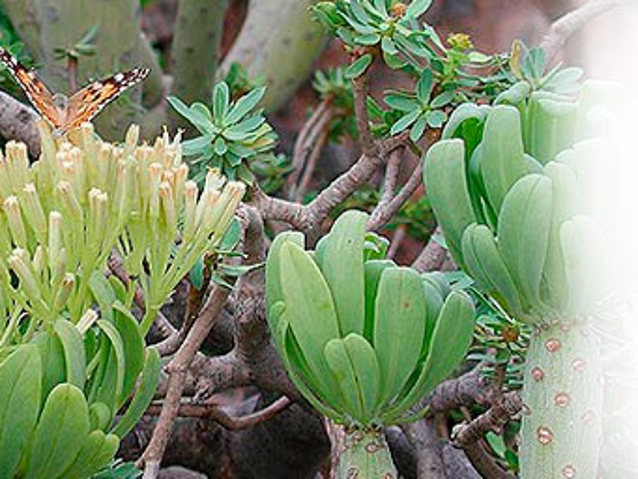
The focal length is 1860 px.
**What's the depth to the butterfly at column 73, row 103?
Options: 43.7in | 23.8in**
23.8in

